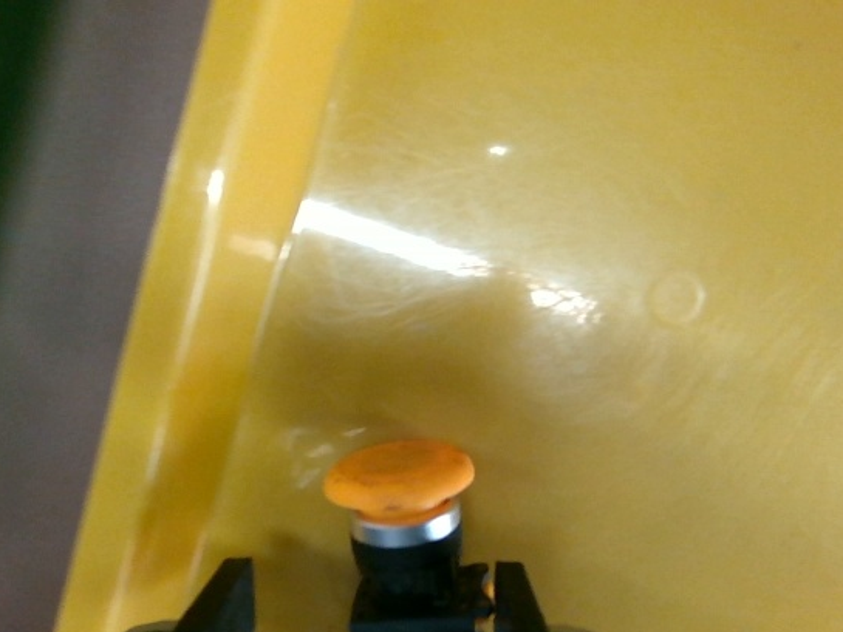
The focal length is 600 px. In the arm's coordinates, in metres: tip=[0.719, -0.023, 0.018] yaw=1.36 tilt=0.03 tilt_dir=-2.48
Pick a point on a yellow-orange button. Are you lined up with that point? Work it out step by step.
Yellow-orange button: at (401, 533)
Going straight down, the gripper lands at: (377, 590)
Error right in the image ≈ 0.008 m
Error up in the image ≈ 0.021 m
Image right, in the arm's axes = (cos(yaw), sin(yaw)) = (cos(1.36), sin(1.36)) = (0.209, 0.978)
Image up, in the arm's axes = (-sin(yaw), cos(yaw)) = (-0.978, 0.209)
Move = error right × image right + error up × image up = 0.008 × (0.209, 0.978) + 0.021 × (-0.978, 0.209) = (-0.019, 0.012) m
New position = tip + move = (0.719, -0.023) + (-0.019, 0.012) = (0.700, -0.011) m
Distance to move = √((-0.019)² + 0.012²) = 0.022 m
Lined up (within 0.02 m)? 0.022 ≥ 0.02, so no
